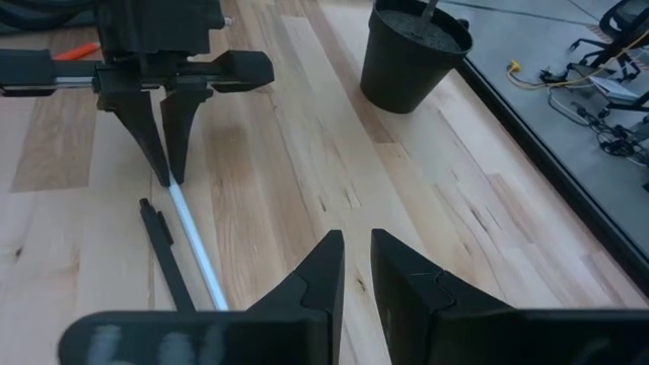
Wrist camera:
1. How far away from the viewer does the spot at <152, 174> sit? [centimeters]
27.0
2. Which object, the spot at <587, 45> or the spot at <492, 264>, has more distance to the camera?
spot at <587, 45>
3. From where the camera sits, does the spot at <512, 186> lie nearer than the spot at <249, 214>? (yes/no)
No
